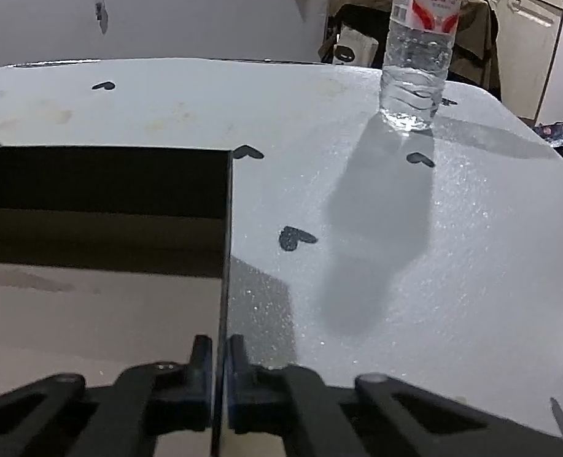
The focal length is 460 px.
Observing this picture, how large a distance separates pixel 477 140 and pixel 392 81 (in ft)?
0.374

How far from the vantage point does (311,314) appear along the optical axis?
0.242m

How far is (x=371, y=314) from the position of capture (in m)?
0.246

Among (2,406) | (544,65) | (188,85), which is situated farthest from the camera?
(544,65)

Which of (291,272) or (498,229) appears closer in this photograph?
(291,272)

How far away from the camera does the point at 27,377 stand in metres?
0.182

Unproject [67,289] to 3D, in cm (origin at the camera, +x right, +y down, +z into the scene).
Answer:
(-11.7, 3.4, 23.1)

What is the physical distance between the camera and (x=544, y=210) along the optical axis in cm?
36.1

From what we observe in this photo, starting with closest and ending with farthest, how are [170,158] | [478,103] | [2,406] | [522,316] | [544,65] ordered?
[2,406], [170,158], [522,316], [478,103], [544,65]

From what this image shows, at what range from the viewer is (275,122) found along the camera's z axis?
43.3 centimetres

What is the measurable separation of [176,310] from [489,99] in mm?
546

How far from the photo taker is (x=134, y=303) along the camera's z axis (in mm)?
230

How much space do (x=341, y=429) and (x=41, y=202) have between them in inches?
9.16

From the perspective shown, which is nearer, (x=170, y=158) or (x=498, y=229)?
(x=170, y=158)

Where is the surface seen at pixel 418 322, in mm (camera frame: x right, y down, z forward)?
(77, 52, 244)

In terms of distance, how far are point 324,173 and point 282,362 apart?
0.187 meters

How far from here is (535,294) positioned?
0.273 metres

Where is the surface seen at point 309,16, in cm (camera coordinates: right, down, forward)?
(8.3, -54.3, 109.1)

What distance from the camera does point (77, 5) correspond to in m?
0.986

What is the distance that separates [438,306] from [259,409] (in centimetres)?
19.6

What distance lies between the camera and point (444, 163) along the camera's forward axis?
1.324 feet

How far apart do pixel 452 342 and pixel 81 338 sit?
196 mm

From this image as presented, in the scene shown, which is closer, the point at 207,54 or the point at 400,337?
the point at 400,337
